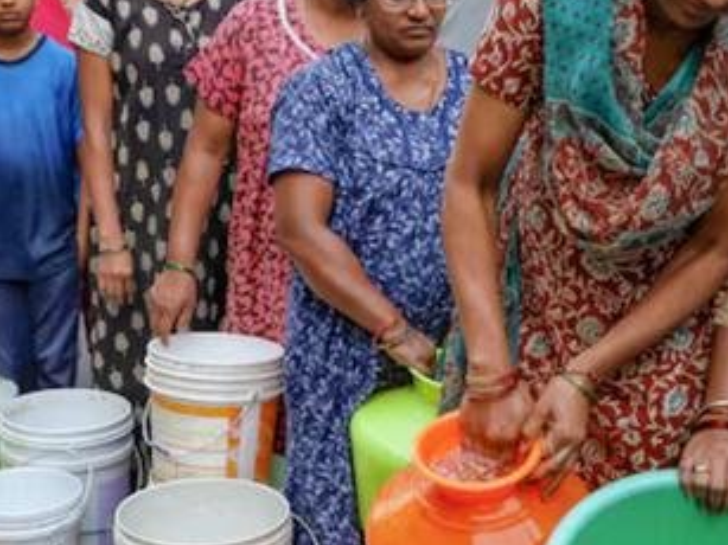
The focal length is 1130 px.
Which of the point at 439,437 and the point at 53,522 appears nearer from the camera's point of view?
the point at 439,437

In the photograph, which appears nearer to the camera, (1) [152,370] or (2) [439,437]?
(2) [439,437]

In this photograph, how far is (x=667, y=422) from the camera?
1.79 meters

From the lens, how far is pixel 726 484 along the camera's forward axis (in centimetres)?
158

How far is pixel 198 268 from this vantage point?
324 cm

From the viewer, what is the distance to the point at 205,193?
298cm

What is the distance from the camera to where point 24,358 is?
379 centimetres

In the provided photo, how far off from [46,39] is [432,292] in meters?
1.92

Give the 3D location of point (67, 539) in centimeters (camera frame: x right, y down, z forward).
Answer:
(-78, 70, 297)

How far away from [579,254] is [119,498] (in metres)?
2.02

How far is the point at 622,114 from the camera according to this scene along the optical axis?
1.58 meters

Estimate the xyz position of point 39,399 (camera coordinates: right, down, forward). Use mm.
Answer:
(-956, 376, 3358)

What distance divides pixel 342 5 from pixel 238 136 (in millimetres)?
425

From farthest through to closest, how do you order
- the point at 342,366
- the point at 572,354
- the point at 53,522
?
1. the point at 53,522
2. the point at 342,366
3. the point at 572,354

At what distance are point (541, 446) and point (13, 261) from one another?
246cm

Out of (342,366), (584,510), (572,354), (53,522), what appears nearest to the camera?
(584,510)

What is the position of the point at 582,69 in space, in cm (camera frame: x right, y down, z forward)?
(30, -28, 157)

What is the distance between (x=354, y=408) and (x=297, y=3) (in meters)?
1.08

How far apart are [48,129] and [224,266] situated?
82 centimetres

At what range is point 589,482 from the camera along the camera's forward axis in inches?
72.3

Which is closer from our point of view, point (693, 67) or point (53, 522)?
point (693, 67)

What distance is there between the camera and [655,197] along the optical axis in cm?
158

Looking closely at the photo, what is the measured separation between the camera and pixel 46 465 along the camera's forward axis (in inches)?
124
